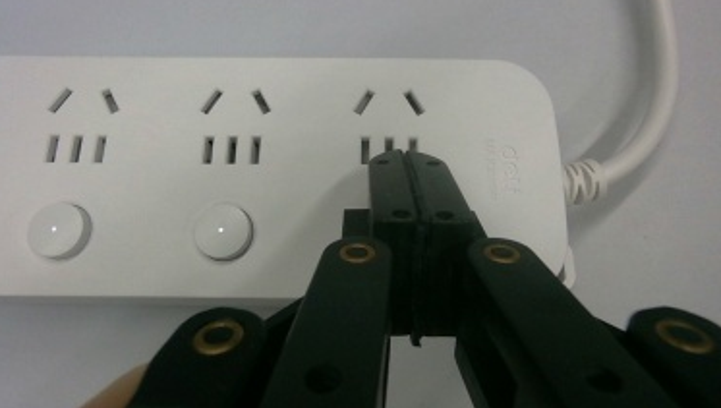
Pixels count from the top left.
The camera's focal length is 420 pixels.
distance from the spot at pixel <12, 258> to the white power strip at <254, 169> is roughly 6.5 centimeters
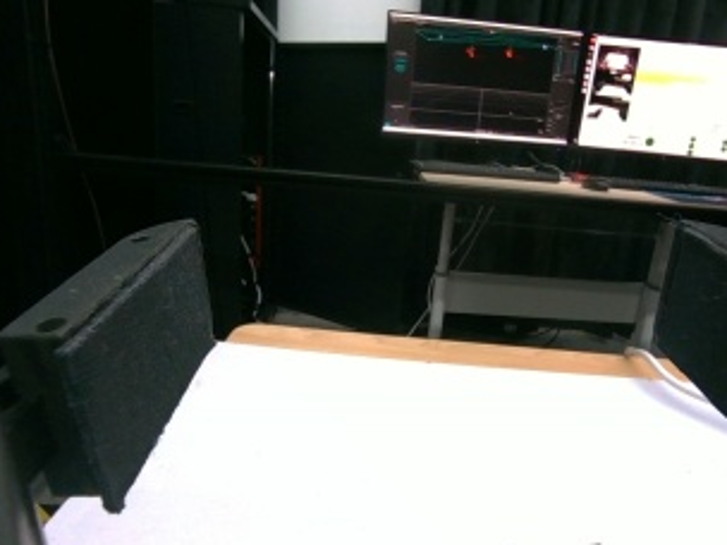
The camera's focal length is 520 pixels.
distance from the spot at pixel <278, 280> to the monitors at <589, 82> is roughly 142.6 centimeters
